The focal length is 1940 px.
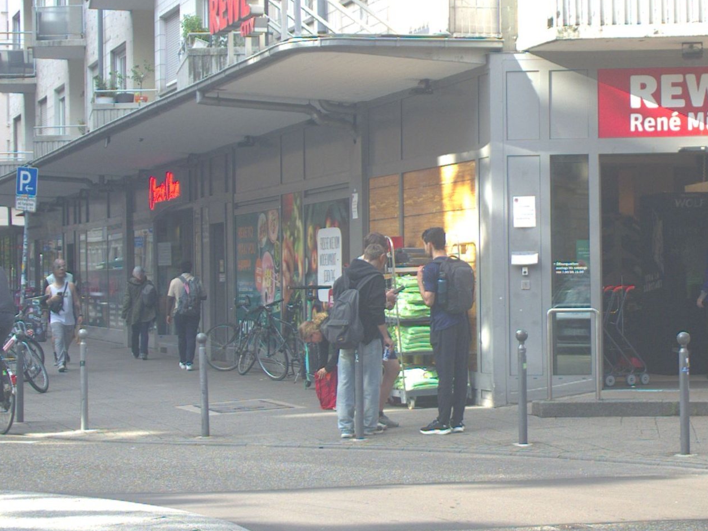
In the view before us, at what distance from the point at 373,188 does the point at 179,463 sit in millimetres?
8533

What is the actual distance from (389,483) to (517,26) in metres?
6.96

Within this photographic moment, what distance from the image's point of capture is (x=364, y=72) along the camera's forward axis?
789 inches

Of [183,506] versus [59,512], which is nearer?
[59,512]

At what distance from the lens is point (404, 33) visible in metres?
21.0

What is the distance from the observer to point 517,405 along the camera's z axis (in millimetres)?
19033

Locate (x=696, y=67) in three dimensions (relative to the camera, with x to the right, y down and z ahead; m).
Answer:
(3.32, -1.91, 18.80)

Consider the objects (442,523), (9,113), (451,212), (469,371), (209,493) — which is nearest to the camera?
(442,523)

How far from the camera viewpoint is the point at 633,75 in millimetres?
18888

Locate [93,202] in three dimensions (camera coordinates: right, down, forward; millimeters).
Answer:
(-6147, -1477, 45619)

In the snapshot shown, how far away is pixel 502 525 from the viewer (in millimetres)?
11076

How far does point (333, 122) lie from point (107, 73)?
18510 millimetres

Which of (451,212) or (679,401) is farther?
(451,212)

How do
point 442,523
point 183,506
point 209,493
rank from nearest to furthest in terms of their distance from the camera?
point 442,523, point 183,506, point 209,493

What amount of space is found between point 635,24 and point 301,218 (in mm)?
9469

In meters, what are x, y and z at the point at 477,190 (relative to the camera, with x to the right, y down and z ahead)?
(1.27, -0.77, 19.94)

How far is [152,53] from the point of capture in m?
35.5

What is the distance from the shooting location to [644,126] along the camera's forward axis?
18854 millimetres

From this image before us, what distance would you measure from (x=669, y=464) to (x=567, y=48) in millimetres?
5284

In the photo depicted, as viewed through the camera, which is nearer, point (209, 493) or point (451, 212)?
point (209, 493)

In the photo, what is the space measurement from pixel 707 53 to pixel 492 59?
210cm

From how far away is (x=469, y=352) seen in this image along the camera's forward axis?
55.4 ft

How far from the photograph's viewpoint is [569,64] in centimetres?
1897
